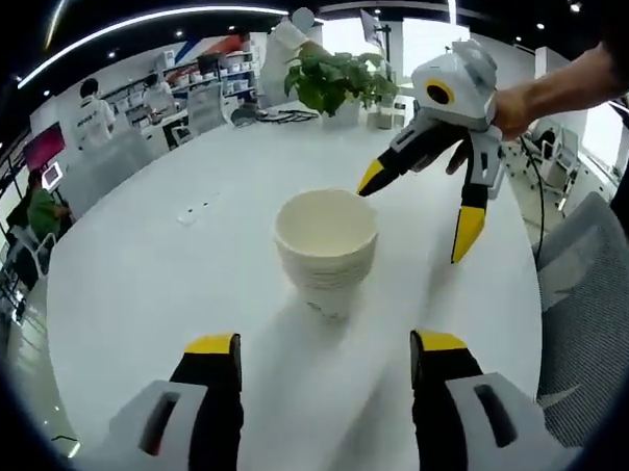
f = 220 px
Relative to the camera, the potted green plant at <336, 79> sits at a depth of 542mm.
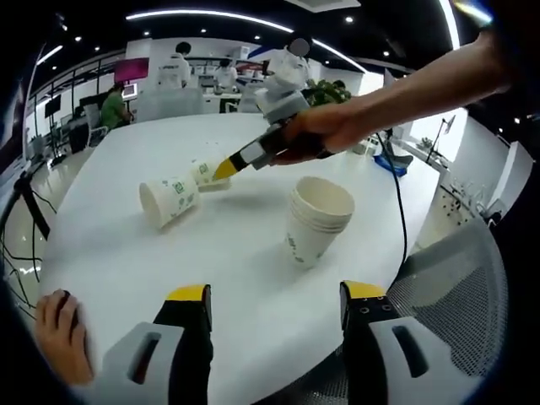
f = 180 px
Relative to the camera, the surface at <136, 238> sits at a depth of 211mm.
